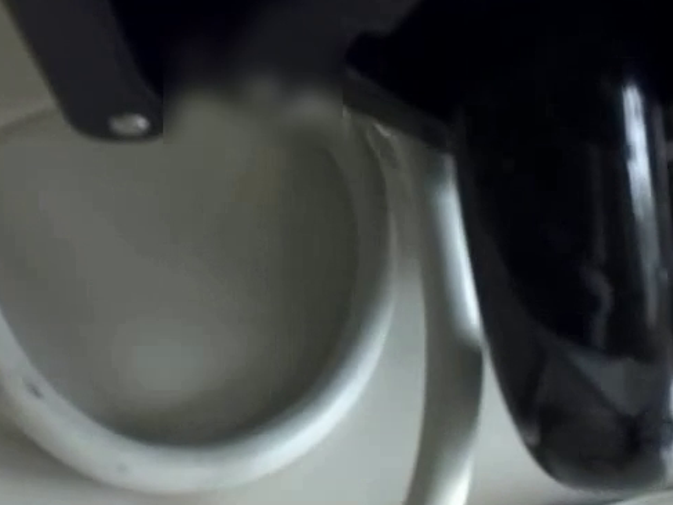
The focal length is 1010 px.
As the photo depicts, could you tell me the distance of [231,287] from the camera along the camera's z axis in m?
0.249

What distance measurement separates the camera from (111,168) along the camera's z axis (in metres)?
0.259

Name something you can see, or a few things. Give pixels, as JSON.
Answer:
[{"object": "thick black handle", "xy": [590, 324]}, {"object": "white hose", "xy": [154, 465]}]

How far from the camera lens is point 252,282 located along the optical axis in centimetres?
25.0

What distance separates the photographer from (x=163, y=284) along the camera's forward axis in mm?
247

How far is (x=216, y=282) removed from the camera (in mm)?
249

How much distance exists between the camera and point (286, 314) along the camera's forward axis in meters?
0.246

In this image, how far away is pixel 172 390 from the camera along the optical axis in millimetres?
235
